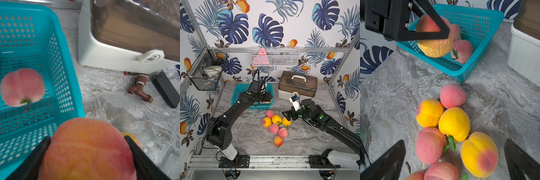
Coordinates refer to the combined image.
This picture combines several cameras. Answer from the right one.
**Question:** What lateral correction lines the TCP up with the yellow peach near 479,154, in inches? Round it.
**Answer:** 2 inches to the right.

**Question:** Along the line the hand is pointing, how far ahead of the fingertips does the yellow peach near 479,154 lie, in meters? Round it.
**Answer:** ~0.06 meters.

